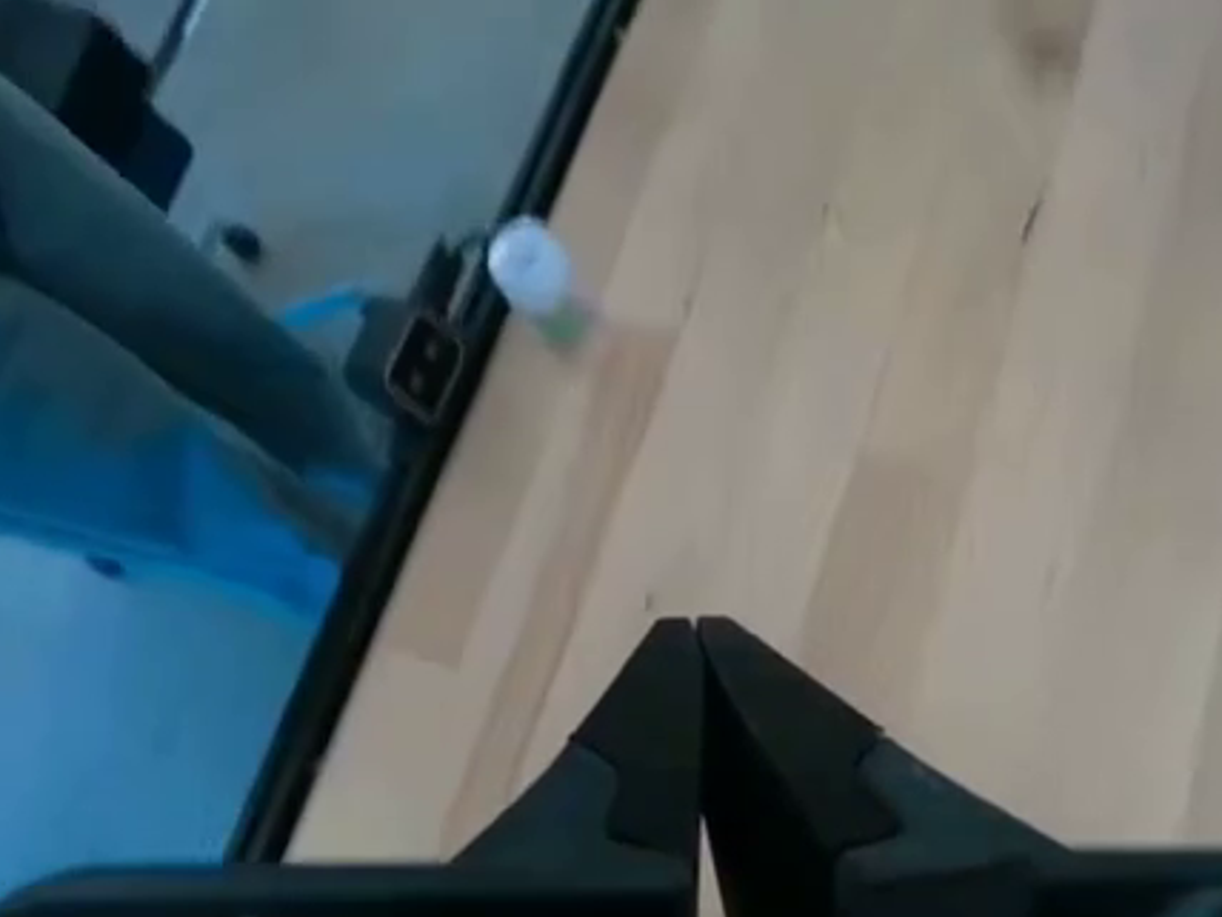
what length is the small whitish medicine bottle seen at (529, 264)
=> 6.5 cm.
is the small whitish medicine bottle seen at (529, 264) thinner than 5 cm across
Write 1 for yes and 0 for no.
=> 1
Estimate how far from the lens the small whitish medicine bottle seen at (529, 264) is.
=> 41.1 cm.
